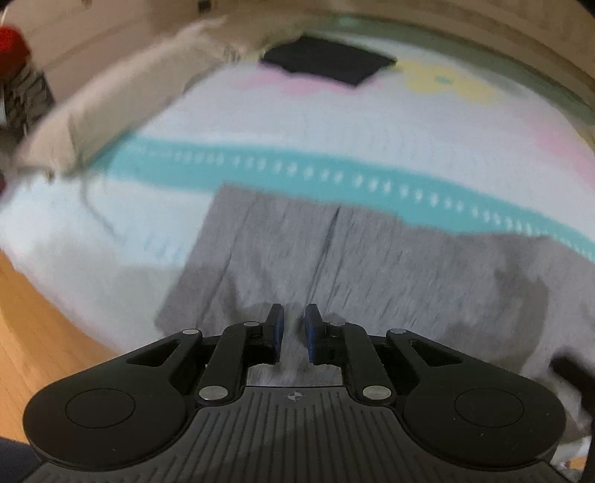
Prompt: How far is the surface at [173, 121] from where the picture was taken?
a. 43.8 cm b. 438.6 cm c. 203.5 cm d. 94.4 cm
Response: a.

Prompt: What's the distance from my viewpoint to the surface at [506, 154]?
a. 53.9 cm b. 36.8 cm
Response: b.

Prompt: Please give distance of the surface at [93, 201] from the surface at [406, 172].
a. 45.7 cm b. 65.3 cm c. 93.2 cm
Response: a.

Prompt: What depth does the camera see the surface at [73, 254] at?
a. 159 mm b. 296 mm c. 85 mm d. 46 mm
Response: b.

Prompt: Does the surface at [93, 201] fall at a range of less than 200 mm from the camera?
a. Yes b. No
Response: b.

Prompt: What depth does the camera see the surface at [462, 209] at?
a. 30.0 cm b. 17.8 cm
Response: a.

